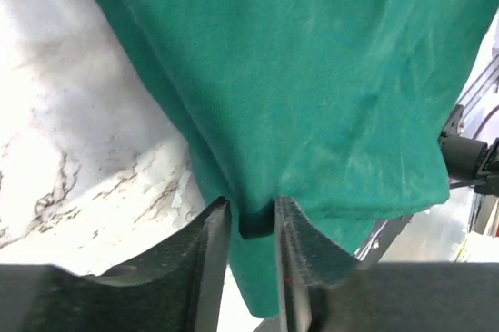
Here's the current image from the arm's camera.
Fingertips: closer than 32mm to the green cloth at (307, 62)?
no
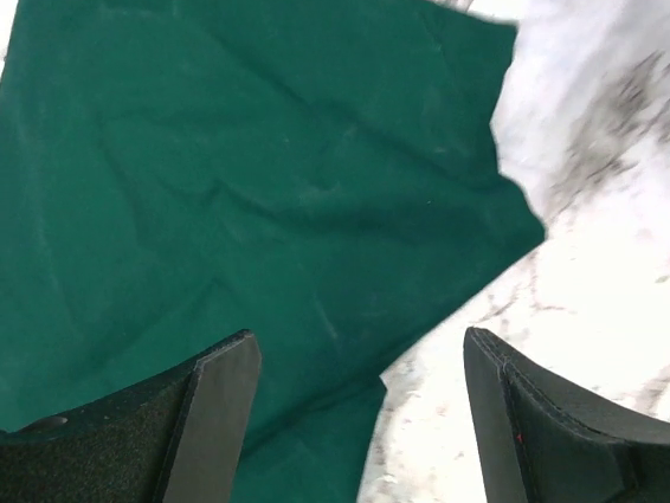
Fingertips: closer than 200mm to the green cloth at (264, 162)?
yes
